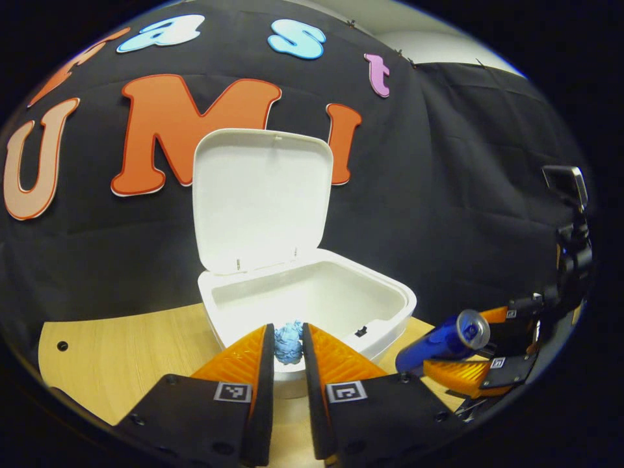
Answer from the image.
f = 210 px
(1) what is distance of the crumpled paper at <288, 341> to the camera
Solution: 4.8 inches.
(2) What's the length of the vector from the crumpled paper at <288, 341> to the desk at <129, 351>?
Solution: 18.4 inches.
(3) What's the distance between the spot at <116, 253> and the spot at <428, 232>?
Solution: 32.4 inches.
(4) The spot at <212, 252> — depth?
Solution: 9.0 inches.
